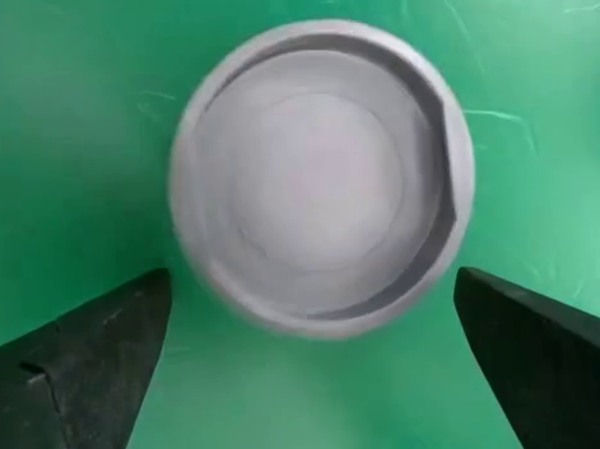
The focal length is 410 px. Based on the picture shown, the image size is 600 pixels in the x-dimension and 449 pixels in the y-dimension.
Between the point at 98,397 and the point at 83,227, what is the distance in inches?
2.16

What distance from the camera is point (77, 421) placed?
6.4cm

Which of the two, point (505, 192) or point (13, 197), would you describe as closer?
point (13, 197)

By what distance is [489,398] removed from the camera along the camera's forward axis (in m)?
0.14

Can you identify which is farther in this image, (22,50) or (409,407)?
(409,407)

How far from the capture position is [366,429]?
0.424ft

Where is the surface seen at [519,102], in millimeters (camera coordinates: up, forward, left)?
(39, 133, -70)

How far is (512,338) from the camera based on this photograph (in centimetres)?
8.7

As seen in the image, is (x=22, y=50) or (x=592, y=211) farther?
(x=592, y=211)

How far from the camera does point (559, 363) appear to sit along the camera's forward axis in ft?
0.25

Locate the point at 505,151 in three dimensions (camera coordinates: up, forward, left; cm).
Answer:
(2.3, 13.3, -6.5)

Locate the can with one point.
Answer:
[319,178]

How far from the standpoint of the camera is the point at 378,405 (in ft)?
0.42

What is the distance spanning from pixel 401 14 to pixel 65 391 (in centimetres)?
12.6

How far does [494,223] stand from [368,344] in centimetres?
5.6

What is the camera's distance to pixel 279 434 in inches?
4.91

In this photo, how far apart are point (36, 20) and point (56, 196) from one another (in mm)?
47

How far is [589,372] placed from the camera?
0.227 ft
